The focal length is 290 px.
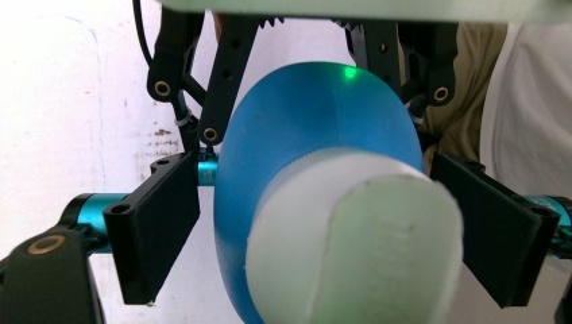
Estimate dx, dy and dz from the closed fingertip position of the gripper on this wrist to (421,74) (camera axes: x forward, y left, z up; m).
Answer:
(0.016, -0.051, 0.046)

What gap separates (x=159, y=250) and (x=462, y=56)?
1.547 ft

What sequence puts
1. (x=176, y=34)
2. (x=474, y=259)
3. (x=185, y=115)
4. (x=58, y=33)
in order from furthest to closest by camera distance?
1. (x=58, y=33)
2. (x=185, y=115)
3. (x=176, y=34)
4. (x=474, y=259)

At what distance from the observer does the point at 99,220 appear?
76 millimetres

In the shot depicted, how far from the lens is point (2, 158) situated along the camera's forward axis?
292 mm

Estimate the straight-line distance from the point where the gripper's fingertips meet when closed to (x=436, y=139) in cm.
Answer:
45.3

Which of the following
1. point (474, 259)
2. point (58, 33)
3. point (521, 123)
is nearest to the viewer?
point (474, 259)

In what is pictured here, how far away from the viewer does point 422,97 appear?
0.436 feet

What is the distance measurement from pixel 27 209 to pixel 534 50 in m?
0.61

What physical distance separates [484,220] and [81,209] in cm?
10.8

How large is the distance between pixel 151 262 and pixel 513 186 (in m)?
0.47

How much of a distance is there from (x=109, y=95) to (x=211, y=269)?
0.676 feet

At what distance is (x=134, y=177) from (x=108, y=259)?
90mm

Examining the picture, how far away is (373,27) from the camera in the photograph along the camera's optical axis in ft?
0.39

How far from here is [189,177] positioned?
0.11m

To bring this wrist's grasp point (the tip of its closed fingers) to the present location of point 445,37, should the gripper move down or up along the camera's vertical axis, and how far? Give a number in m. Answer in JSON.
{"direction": "up", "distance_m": 0.059}

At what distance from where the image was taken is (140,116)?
0.30m

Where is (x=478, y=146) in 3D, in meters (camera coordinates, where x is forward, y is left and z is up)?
(0.421, -0.278, 0.023)

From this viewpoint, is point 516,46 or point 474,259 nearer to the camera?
point 474,259

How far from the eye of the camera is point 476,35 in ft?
1.35

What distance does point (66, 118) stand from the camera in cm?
29.3

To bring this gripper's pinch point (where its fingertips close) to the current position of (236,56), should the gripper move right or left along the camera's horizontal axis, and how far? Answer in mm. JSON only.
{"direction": "left", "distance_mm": 31}

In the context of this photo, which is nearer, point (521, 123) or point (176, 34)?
point (176, 34)

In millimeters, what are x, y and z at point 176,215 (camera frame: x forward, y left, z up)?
(91, 34, -17)

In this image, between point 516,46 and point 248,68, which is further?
point 516,46

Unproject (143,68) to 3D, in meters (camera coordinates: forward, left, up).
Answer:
(0.294, 0.144, 0.095)

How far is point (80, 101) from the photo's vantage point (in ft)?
0.96
